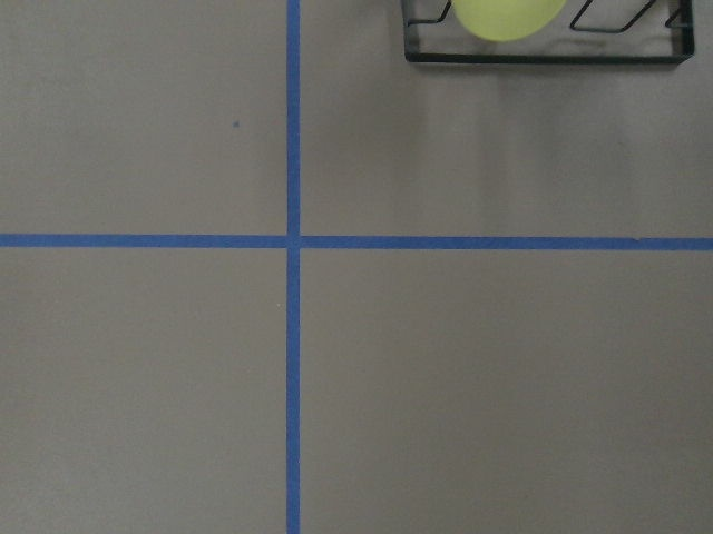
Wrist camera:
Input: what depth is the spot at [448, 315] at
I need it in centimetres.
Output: around 39.9 centimetres
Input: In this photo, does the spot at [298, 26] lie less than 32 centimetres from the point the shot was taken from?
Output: no
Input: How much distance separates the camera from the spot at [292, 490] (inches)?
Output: around 15.4 inches
